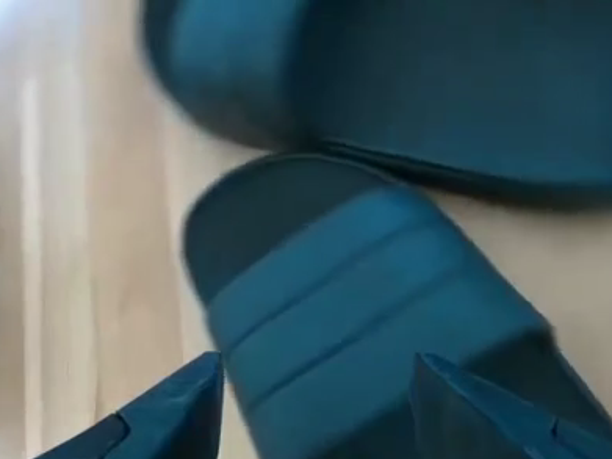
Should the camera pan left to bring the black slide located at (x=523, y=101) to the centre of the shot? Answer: no
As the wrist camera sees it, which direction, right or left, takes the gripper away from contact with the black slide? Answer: left
